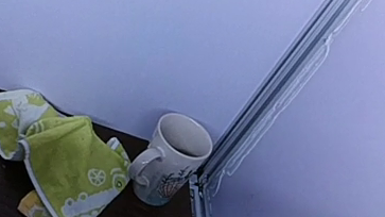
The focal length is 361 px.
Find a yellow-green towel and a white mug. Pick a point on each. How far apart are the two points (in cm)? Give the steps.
Yellow-green towel: at (63, 161), depth ≈ 48.1 cm
White mug: at (171, 158), depth ≈ 50.5 cm
Gap across the image ≈ 16.0 cm
Depth gap = 50.5 - 48.1 = 2.4 cm
Distance = sqrt(gap across the image^2 + depth gap^2) = sqrt(16.0^2 + 2.4^2) = 16.2 cm
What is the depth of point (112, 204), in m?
0.534
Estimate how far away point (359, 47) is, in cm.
49.6
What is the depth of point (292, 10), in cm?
55.9
